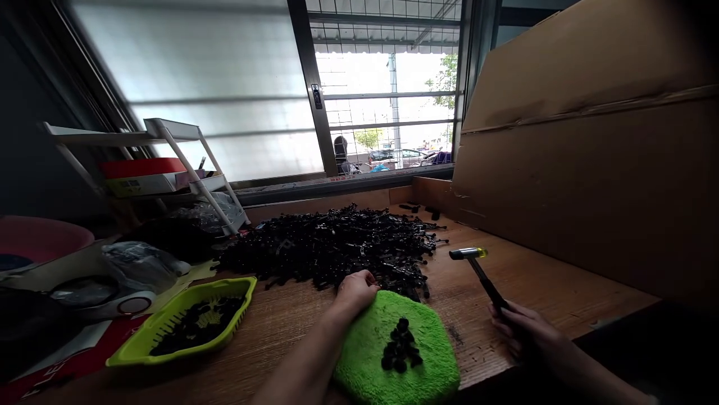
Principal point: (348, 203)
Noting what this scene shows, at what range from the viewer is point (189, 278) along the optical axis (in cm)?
53.3

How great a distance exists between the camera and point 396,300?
0.345 m

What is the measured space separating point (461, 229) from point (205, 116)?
1.159m

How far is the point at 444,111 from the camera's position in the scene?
6232mm

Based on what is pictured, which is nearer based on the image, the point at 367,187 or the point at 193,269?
the point at 193,269

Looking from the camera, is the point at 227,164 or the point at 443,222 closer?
the point at 443,222

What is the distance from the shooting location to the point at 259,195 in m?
0.830

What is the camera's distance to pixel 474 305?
1.137 feet

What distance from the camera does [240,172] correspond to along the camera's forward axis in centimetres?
86.7

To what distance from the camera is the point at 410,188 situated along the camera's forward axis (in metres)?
1.020

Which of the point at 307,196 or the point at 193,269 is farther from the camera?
the point at 307,196

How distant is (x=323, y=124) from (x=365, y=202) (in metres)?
0.549

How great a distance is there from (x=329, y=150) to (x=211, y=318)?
2.771ft

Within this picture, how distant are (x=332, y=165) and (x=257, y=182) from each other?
1.238 ft

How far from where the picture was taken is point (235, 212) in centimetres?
75.6

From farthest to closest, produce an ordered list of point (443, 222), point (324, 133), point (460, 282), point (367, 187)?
point (367, 187), point (324, 133), point (443, 222), point (460, 282)

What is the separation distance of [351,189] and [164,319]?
802 mm

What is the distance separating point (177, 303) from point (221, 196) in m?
0.453

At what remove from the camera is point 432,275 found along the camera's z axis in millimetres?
422

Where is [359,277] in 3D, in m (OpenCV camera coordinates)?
(0.023, 0.200, 0.361)

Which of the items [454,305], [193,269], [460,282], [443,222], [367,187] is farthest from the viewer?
[367,187]

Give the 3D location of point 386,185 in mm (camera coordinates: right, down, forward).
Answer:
(215, -137, 985)

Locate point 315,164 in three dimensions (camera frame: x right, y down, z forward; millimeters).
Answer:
(-164, -261, 896)
